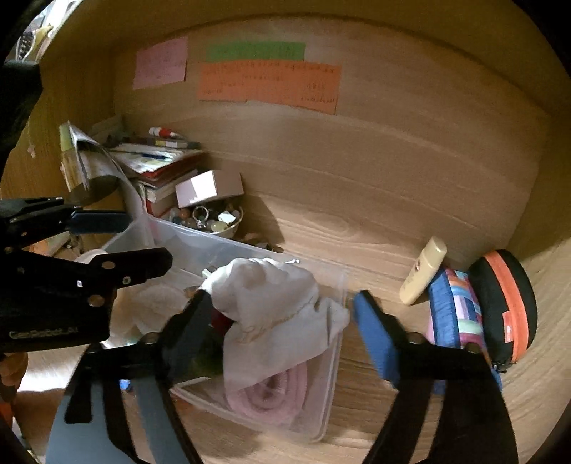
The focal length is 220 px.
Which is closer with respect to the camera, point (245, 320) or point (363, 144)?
point (245, 320)

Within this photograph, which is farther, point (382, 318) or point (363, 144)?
point (363, 144)

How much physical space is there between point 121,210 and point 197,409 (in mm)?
276

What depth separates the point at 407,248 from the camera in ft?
0.914

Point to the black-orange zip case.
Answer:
(507, 303)

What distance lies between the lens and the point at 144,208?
267mm

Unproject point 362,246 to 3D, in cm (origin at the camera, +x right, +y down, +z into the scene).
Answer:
(11.7, 1.2, 30.4)

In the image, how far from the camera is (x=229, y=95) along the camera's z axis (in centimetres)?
25.3

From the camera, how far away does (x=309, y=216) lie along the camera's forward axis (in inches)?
12.26

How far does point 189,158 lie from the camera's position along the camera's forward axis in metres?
0.285

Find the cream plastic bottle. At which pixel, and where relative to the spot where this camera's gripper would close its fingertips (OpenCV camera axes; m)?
[423,271], offset (0.177, 0.005, 0.105)

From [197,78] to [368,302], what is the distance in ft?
1.153

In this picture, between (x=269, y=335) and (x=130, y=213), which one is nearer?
(x=269, y=335)

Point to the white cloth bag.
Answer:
(271, 296)

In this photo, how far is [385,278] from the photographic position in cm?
30.8

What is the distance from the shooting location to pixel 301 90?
0.224 m

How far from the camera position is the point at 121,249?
209 millimetres

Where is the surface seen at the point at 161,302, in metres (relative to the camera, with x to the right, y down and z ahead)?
(-0.122, 0.065, 0.195)

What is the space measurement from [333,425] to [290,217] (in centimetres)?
27.1

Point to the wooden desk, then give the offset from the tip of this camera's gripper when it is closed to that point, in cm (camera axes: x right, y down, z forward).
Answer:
(357, 221), offset (10.2, -5.9, 16.0)

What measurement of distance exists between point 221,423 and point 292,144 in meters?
0.316
